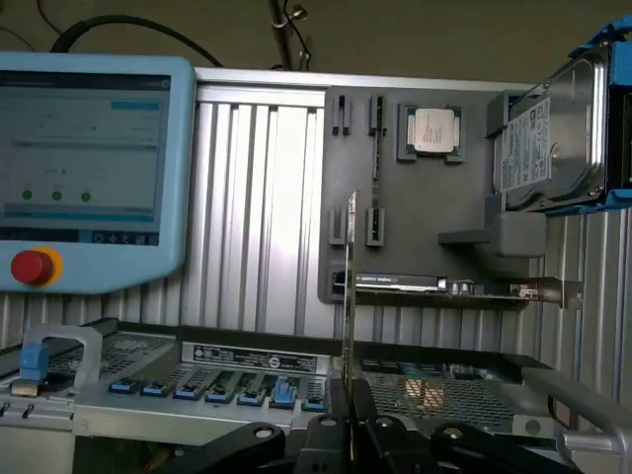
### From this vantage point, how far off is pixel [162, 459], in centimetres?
30.3 cm.

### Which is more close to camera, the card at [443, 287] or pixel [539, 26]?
The card at [443, 287].

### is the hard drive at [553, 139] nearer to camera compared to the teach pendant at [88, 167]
Yes.

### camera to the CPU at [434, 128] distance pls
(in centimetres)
37.2 cm.

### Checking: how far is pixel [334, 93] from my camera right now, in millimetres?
373 mm.

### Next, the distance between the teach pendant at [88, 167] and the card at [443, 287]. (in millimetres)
339 mm.

